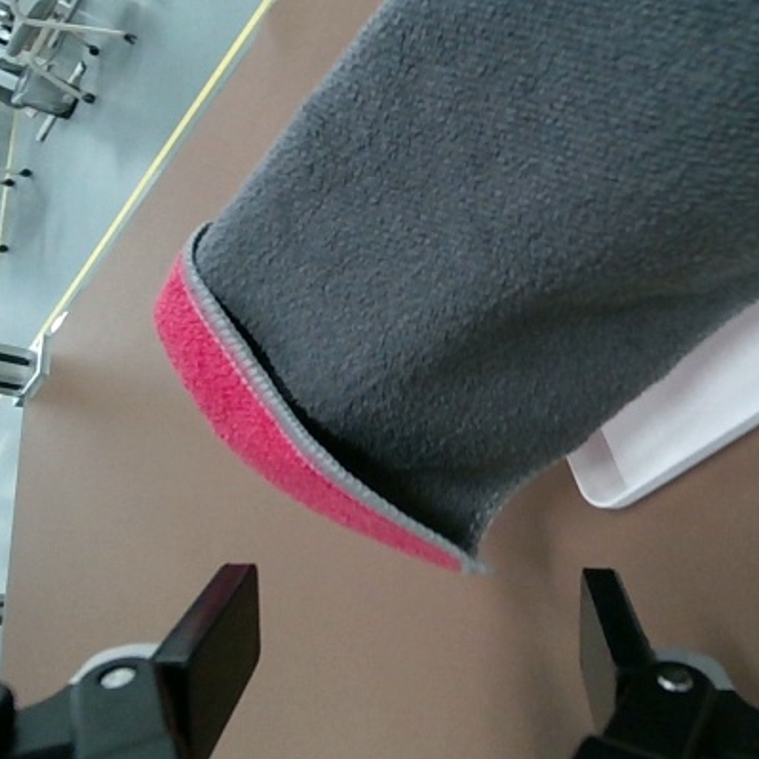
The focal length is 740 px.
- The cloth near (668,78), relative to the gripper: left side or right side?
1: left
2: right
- 2
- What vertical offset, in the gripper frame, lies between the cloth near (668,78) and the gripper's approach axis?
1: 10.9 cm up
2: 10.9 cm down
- 1
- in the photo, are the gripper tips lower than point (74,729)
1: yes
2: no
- 2
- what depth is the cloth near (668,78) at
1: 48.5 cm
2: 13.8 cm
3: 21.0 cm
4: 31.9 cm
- 2
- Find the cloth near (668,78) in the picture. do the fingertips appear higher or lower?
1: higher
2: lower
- 2
